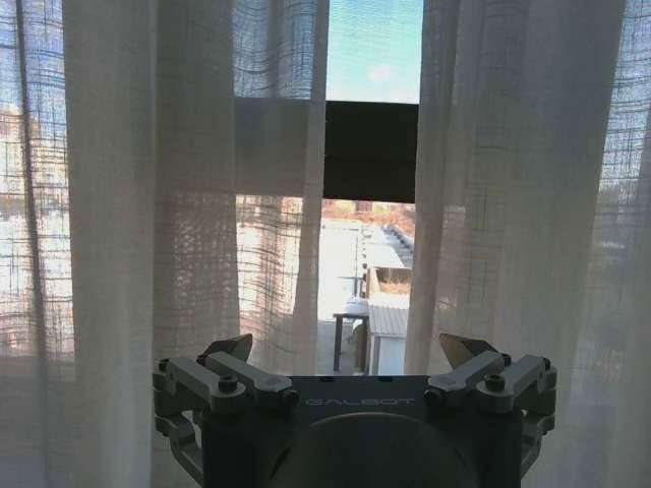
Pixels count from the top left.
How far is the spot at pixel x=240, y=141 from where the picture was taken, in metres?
Estimated at 0.418 m.
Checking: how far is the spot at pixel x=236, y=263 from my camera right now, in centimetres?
Roughly 42.6 cm.
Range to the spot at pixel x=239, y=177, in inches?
16.5 in from the camera.
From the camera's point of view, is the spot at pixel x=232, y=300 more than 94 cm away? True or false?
False.
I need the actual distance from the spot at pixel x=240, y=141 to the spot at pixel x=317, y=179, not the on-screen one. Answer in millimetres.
The distance is about 91 mm.
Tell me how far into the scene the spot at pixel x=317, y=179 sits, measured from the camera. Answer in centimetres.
The camera is 40.9 cm from the spot at pixel x=317, y=179.
